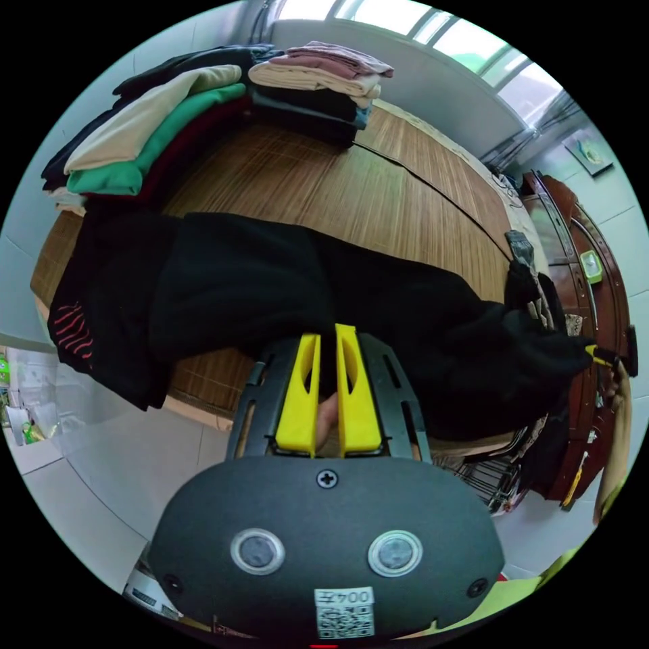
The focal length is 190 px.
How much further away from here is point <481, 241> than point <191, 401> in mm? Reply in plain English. By about 252 millimeters.
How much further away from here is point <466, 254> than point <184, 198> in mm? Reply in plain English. By about 174 millimeters.
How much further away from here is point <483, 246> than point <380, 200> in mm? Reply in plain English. By about 100 millimeters.
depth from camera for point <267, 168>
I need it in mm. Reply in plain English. Close to 305 millimeters.
